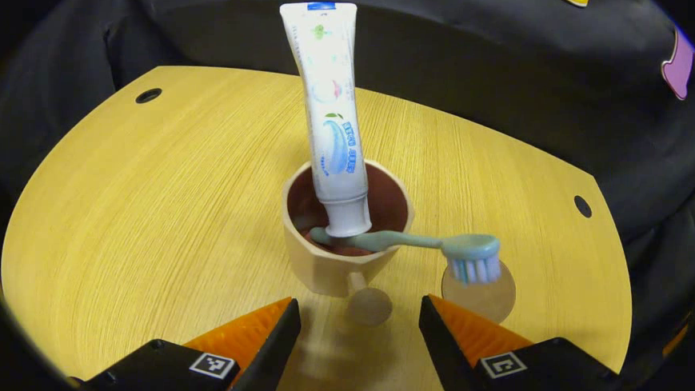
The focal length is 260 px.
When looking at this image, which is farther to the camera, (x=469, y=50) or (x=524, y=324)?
(x=469, y=50)

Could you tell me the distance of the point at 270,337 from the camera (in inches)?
4.03

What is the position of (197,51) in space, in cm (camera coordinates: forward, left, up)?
(43.0, 35.6, 37.9)

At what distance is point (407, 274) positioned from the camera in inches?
9.54

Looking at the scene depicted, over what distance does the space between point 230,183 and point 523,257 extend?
14.13 inches

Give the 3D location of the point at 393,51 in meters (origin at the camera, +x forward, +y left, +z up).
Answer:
(0.367, -0.074, 0.279)

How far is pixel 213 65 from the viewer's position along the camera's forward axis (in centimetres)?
46.5

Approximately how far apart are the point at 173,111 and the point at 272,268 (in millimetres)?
337

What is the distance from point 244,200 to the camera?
254 millimetres

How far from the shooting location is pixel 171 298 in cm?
18.3

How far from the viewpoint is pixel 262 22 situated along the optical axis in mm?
358

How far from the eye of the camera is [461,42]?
1.027 ft

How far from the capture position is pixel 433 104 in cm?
43.9

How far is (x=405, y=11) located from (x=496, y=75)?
0.195m

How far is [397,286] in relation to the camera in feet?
0.763

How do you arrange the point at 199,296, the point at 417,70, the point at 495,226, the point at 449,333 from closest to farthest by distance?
the point at 449,333, the point at 199,296, the point at 495,226, the point at 417,70

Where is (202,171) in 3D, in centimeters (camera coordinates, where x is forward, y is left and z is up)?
(26.5, 17.0, 3.2)

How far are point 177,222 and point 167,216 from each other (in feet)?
0.056

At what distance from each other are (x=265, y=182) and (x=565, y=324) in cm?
41.9

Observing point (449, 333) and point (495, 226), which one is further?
point (495, 226)

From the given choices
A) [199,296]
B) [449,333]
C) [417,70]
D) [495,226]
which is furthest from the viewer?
[417,70]

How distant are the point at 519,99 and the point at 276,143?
42.2cm
